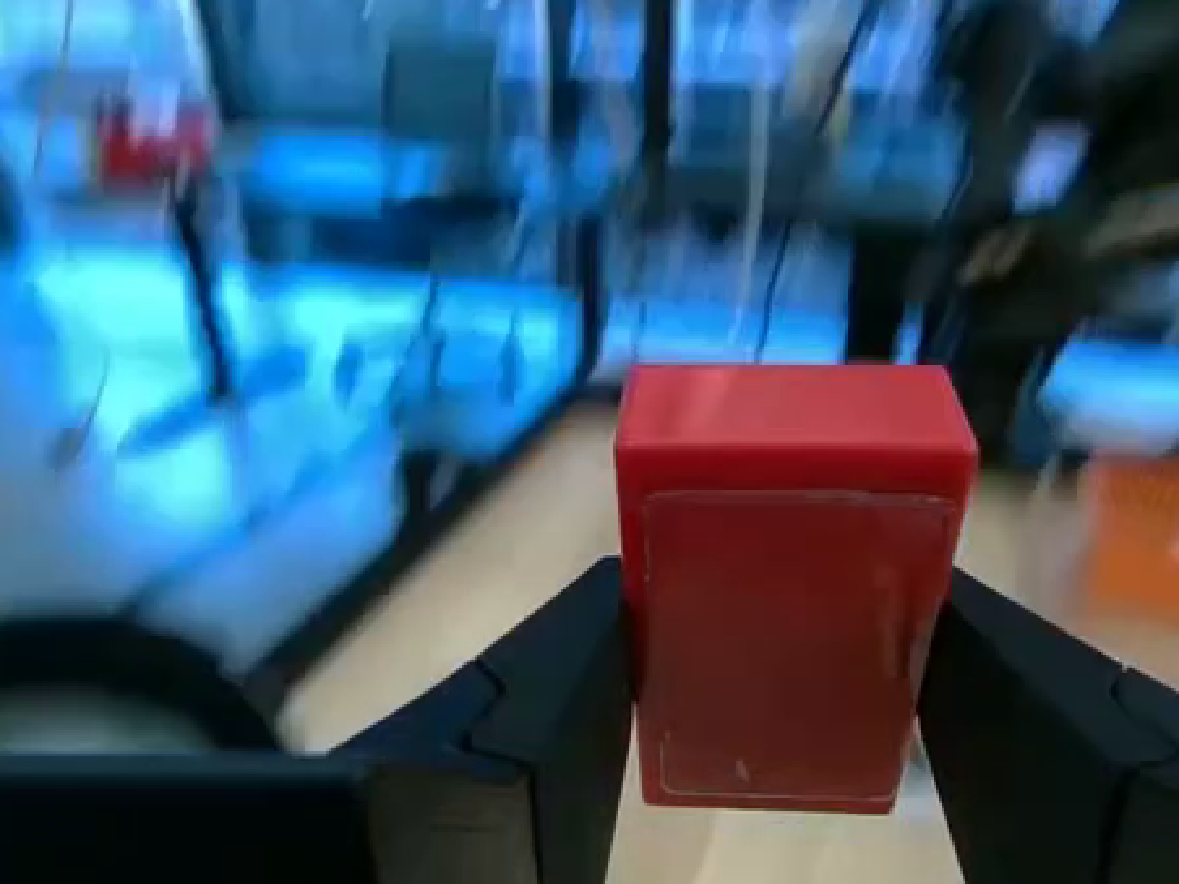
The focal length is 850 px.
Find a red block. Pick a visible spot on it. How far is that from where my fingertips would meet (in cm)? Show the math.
Where the fingertips would meet: at (767, 594), depth ~ 11.0 cm
Red block: at (794, 465), depth ~ 8.3 cm
Ahead = object depth - fingertip depth = 8.3 - 11.0 = -2.7 cm
Right of the fingertips ~ 0.0 cm
Down from the fingertips ~ -1.7 cm
Straight-line distance = sqrt(ahead**2 + right**2 + down**2) = sqrt((-2.7)**2 + 0.0**2 + (-1.7)**2) = 3.2 cm
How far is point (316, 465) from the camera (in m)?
2.663
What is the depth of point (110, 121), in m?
2.584
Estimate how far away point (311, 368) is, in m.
3.397
